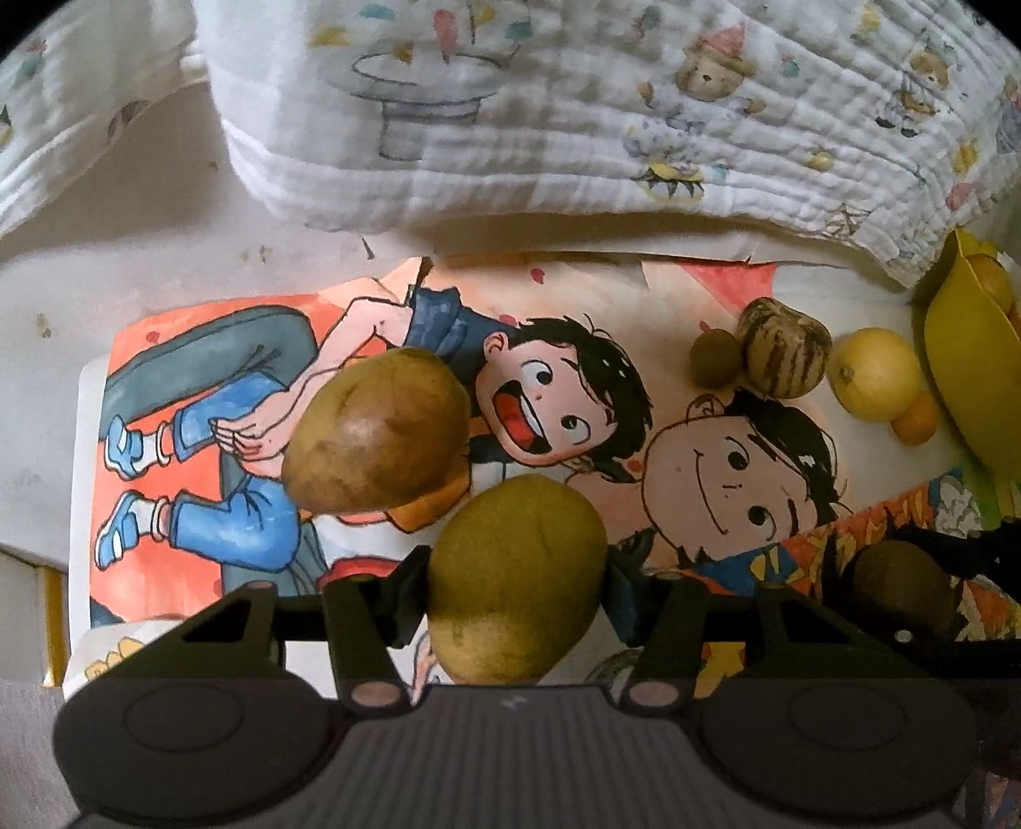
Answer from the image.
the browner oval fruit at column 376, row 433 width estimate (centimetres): 5
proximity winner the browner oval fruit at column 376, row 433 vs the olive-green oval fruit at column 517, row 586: olive-green oval fruit
